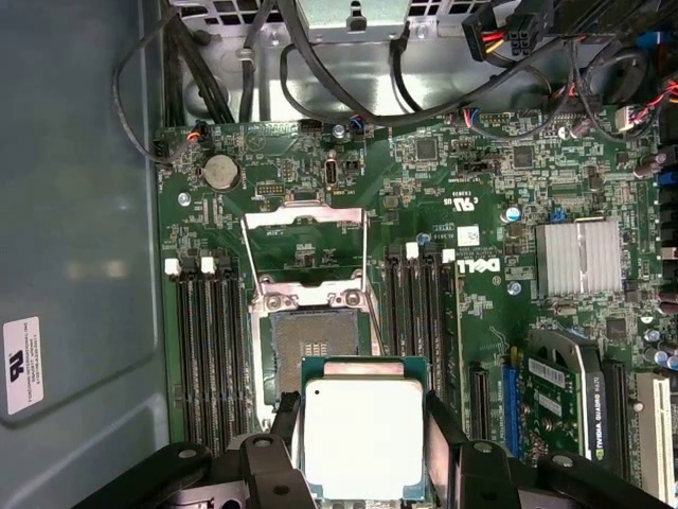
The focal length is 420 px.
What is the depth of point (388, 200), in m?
0.250
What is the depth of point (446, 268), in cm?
23.8
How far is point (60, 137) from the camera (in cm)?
16.4
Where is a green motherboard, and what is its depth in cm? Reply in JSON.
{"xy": [424, 171], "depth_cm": 25.2}
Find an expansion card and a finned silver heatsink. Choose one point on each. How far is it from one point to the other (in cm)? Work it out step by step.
Expansion card: pixel (567, 398), depth ≈ 19.0 cm
Finned silver heatsink: pixel (577, 258), depth ≈ 24.1 cm
Gap across the image ≈ 7.3 cm
Depth gap = 24.1 - 19.0 = 5.1 cm
Distance = √(gap across the image² + depth gap²) = √(7.3² + 5.1²) = 8.9 cm
